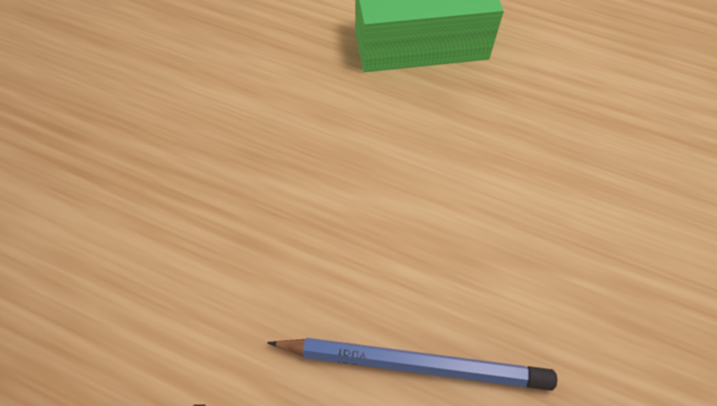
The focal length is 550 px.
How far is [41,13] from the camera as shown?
11.79 inches

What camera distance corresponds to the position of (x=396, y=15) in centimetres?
25.6

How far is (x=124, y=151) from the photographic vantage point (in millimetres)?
255

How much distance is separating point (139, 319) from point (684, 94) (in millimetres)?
274

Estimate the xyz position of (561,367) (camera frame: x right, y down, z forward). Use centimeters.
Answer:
(7.7, 6.2, 20.9)

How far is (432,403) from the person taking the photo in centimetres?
20.2

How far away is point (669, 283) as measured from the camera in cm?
22.6

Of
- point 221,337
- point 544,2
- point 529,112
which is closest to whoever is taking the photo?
point 221,337

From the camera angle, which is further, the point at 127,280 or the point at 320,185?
the point at 320,185

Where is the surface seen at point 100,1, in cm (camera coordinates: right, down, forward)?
(-14.2, -11.1, 30.5)

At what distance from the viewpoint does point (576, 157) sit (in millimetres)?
256

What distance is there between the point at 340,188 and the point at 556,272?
98 mm

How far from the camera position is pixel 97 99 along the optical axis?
271mm

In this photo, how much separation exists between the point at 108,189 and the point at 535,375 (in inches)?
7.61

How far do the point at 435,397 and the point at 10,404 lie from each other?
15.4 centimetres

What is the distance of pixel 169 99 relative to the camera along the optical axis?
0.271 meters

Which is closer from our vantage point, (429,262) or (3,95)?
(429,262)

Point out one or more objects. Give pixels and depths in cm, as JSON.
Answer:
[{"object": "block", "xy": [424, 32], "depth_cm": 26.3}, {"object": "pencil", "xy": [421, 363], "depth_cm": 20.2}]
